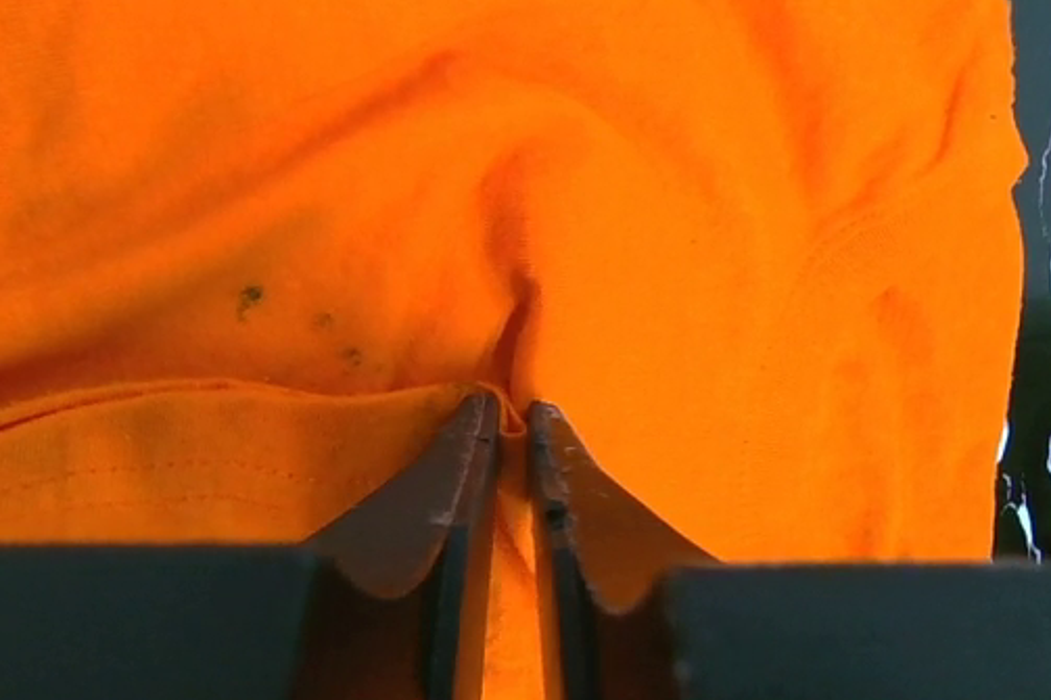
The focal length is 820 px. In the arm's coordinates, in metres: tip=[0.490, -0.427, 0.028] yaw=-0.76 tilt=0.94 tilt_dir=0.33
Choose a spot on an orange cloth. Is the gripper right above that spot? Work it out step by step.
Orange cloth: pixel (274, 130)
Going straight down, the gripper lands at: (506, 425)
Error right in the image: about -0.041 m
Error up in the image: about 0.051 m
Image right, in the arm's axes = (cos(yaw), sin(yaw)) = (cos(-0.76), sin(-0.76)) = (0.725, -0.689)
Image up, in the arm's axes = (-sin(yaw), cos(yaw)) = (0.689, 0.725)
Move = error right * image right + error up * image up = -0.041 * (0.725, -0.689) + 0.051 * (0.689, 0.725) = (0.005, 0.065) m
Target = tip + move = (0.490, -0.427) + (0.005, 0.065) = (0.495, -0.362) m
Distance to move = sqrt(0.005^2 + 0.065^2) = 0.065 m
Lined up (within 0.02 m)? 0.065 >= 0.02, so no
